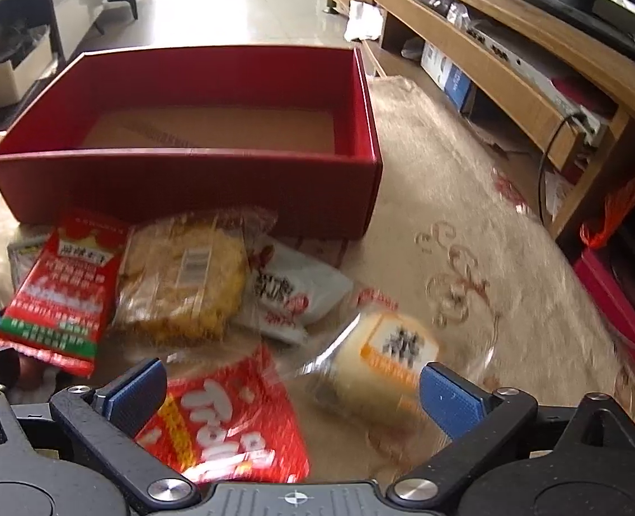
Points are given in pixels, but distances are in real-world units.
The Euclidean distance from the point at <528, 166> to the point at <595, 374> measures 51.6 cm.
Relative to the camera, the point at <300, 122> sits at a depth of 37.3 cm.
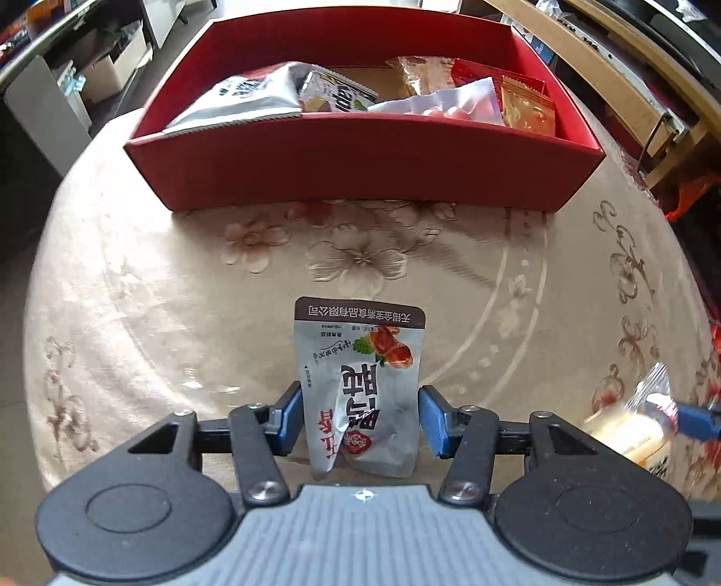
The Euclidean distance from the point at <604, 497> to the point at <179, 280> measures 21.6 cm.
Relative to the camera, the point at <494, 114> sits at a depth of 16.9 cm.
